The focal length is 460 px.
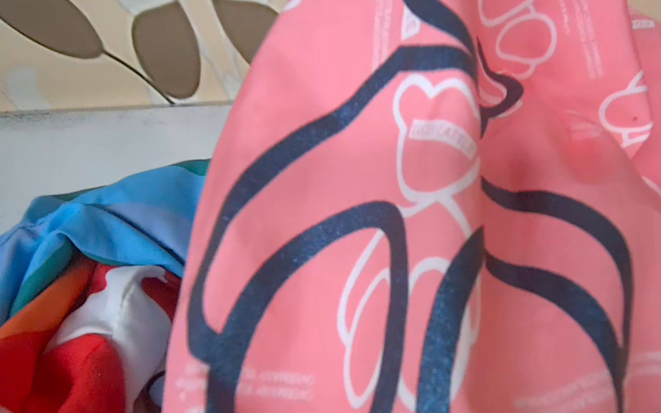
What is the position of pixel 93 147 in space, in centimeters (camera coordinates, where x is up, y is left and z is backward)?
(4.7, 21.4, -50.7)

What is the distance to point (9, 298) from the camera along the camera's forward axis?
0.241m

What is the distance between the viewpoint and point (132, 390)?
211 mm

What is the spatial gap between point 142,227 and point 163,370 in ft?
0.241

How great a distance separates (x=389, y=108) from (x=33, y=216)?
0.736 ft

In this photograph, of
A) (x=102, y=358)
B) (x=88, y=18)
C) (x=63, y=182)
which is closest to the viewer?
(x=102, y=358)

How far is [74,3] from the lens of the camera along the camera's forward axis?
1.720ft

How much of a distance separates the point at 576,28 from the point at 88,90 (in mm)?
557

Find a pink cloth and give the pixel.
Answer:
(479, 296)

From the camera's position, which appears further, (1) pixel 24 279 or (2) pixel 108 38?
(2) pixel 108 38

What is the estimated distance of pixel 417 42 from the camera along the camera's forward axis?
11.0cm

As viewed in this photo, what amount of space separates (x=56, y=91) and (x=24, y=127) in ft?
0.191

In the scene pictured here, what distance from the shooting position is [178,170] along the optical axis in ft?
0.983

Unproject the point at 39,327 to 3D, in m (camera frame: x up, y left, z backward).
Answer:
(-0.052, 0.124, -0.232)

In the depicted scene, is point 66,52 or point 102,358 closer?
point 102,358

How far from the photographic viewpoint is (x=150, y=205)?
0.901 feet

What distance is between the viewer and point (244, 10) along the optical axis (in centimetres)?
47.3

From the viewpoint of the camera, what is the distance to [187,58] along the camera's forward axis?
52.7 centimetres
